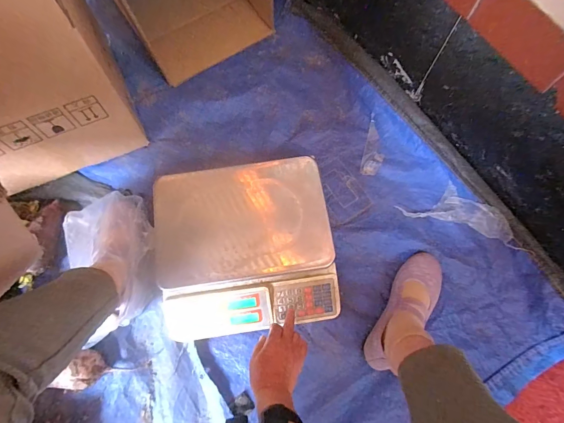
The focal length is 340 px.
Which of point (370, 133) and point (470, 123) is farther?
point (370, 133)

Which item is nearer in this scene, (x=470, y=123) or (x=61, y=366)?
(x=61, y=366)

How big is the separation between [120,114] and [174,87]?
207mm

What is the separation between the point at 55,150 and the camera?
0.663m

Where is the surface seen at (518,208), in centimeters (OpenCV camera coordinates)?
(43.9, -0.5, 62.5)

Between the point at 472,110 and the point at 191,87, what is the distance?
613 millimetres

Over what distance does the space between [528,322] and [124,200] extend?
0.820 m

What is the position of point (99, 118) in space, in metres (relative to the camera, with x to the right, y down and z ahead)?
(-0.349, -0.178, 0.643)

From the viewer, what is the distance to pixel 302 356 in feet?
1.841

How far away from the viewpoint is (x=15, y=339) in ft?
1.159

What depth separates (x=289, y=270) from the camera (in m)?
0.602

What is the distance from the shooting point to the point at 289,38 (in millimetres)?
844

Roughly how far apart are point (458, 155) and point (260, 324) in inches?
20.30

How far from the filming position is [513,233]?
2.063ft

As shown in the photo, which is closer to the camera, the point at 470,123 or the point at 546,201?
the point at 546,201

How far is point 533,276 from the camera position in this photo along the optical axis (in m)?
0.623

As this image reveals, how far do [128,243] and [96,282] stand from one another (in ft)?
0.338

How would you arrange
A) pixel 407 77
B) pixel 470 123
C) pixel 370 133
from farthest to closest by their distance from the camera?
1. pixel 370 133
2. pixel 407 77
3. pixel 470 123

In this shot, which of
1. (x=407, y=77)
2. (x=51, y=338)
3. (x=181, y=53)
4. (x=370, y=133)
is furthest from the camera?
(x=181, y=53)

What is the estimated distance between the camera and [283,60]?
0.825 meters

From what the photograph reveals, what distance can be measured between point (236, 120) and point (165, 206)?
27.5 centimetres

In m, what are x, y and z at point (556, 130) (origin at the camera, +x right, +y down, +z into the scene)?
(0.397, -0.117, 0.487)

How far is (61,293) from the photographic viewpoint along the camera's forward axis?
0.475 m
